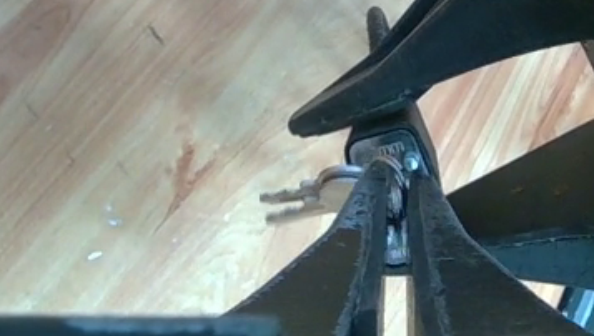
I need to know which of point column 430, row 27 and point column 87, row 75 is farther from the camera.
Probably point column 87, row 75.

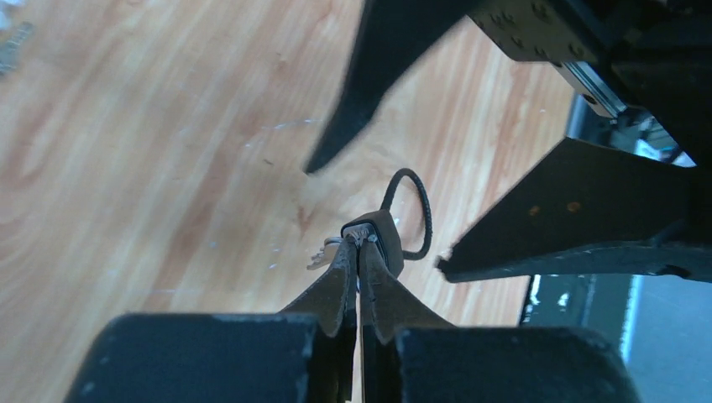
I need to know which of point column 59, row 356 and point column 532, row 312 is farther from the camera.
Probably point column 532, row 312.

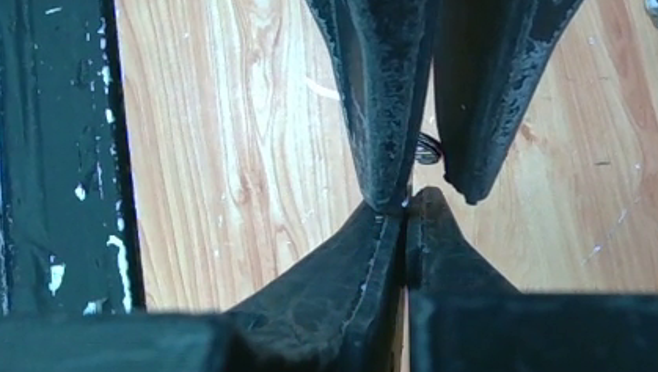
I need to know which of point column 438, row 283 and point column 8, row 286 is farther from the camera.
Probably point column 8, row 286.

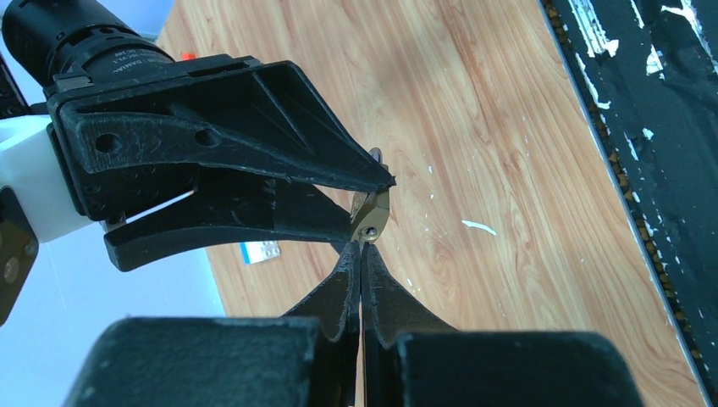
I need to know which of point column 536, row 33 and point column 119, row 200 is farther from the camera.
Probably point column 536, row 33.

